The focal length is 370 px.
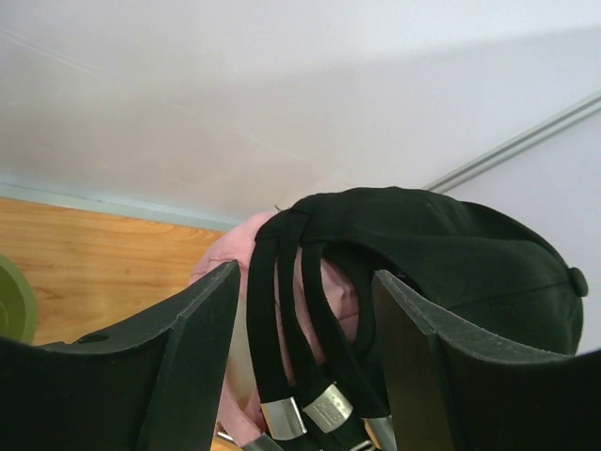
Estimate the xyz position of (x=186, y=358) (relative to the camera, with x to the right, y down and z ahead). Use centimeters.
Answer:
(-2.9, 3.1, 8.7)

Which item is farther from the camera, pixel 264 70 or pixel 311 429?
pixel 264 70

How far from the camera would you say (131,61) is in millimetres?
392

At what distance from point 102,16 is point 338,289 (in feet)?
1.142

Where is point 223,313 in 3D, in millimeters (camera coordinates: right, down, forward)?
(-28, 28, 123)

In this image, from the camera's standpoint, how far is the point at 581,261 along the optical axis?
2.210 ft

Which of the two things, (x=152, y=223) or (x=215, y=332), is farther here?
(x=152, y=223)

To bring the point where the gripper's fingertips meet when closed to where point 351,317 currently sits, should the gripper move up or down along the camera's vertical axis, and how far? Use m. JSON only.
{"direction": "down", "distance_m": 0.026}

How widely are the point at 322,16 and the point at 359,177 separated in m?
0.393

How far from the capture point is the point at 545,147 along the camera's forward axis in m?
0.750

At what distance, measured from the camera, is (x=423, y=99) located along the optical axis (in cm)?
58.5

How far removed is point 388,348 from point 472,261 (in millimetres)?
89

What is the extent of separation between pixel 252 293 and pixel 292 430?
0.225 feet

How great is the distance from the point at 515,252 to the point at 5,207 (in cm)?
59.1

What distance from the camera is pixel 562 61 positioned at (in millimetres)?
583

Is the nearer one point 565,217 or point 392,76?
point 392,76

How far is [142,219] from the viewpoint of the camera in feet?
2.076

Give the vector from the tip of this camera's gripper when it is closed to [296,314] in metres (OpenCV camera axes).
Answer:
(-0.004, 0.024, 0.035)

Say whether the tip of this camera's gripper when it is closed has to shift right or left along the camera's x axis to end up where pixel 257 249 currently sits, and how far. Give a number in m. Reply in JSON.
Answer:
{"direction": "left", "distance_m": 0.026}

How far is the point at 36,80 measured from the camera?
1.254ft

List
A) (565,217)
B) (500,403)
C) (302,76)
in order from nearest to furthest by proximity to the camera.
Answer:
1. (500,403)
2. (302,76)
3. (565,217)

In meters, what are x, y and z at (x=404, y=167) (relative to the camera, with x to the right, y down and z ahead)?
(0.207, -0.129, 0.777)

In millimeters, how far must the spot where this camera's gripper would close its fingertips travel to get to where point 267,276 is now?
48

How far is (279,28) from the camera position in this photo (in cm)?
40.4

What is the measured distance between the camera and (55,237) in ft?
1.689

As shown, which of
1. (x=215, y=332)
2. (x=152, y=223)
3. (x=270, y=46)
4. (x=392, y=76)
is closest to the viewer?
(x=215, y=332)

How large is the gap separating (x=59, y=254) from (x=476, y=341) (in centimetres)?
57.6
